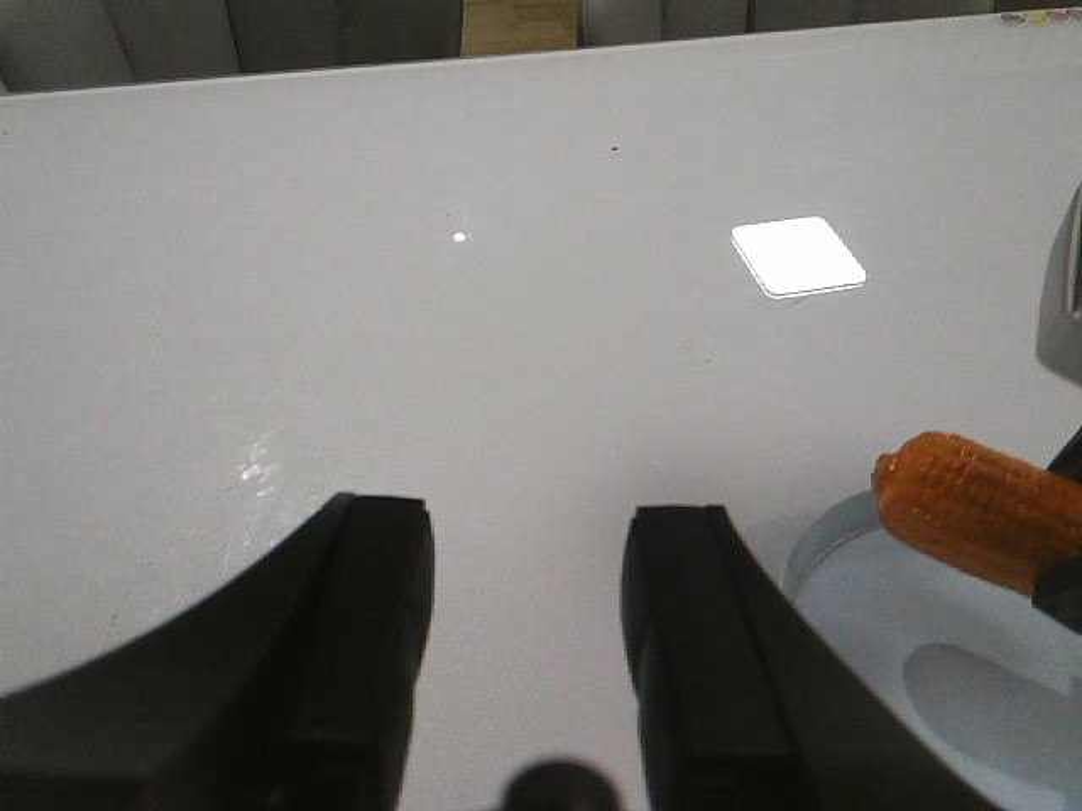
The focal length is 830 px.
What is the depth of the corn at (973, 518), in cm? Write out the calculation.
Physical size ≈ 4.8 cm
Edges: (955, 566), (1000, 453)
Size in pixels = √((1000 - 955)² + (566 - 453)²) = 122 px
Depth = focal length × physical size / size in pixels = 830 × 4.8 / 122 = 32.7 cm
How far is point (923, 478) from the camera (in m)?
0.328
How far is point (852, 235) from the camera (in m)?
0.619
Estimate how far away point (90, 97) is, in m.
0.740
